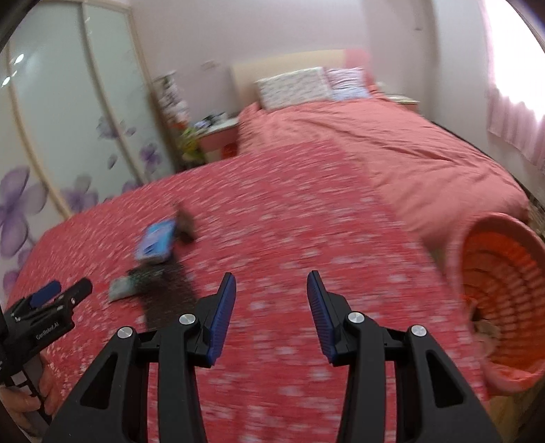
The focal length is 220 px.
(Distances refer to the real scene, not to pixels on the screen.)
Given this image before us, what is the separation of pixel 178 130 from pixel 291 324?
2271 millimetres

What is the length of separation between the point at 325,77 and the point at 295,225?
207.4 centimetres

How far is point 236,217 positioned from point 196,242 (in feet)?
0.23

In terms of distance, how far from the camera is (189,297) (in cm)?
21.9

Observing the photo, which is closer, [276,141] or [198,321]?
[198,321]

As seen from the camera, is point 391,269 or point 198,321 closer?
point 198,321

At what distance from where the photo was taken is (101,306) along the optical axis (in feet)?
0.73

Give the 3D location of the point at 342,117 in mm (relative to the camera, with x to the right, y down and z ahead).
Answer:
(512, -767, 1391)

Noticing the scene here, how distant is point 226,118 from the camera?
2.03 metres

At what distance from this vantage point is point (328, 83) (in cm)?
173.6

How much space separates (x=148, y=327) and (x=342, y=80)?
2.31 m

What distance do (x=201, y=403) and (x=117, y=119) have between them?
1827mm

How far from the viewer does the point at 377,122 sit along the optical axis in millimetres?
1228

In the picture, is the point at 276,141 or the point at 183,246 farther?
the point at 276,141

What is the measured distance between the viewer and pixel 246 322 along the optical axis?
18.6 centimetres

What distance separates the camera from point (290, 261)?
232 millimetres

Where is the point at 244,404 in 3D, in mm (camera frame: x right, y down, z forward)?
(-23, 147, 126)

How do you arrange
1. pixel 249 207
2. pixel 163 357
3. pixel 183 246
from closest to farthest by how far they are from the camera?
1. pixel 163 357
2. pixel 183 246
3. pixel 249 207

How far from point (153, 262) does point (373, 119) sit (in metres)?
1.54

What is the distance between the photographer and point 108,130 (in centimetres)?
114.3

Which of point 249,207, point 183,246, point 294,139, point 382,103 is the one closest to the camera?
point 183,246

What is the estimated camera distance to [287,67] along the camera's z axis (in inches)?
67.65

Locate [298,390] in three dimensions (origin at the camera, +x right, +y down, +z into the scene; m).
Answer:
(0.021, 0.132, 0.130)
